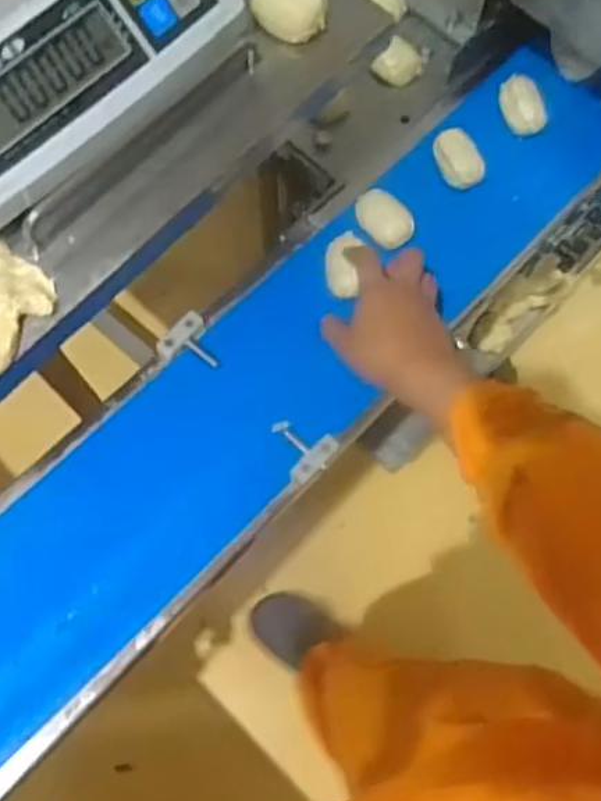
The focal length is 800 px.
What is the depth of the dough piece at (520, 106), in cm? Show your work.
Endpoints: (523, 75), (523, 137)
Actual size ≈ 6.3 cm
Size in the image = 137 - 75 = 62 px
Distance from the camera = focal length * actual size / size in the image = 800 * 6.3 / 62 = 81.3 cm
